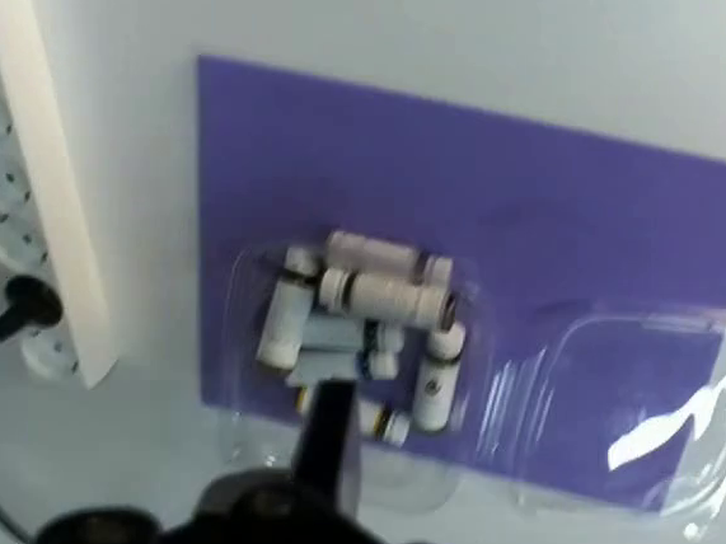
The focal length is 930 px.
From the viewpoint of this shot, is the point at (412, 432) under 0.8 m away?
yes
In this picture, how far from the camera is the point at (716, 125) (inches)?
18.0 in
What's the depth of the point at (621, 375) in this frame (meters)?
0.563 m
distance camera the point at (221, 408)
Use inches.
25.9 in
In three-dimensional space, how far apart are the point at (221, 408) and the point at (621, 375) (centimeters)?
27.6 cm
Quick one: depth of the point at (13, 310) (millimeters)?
587 mm
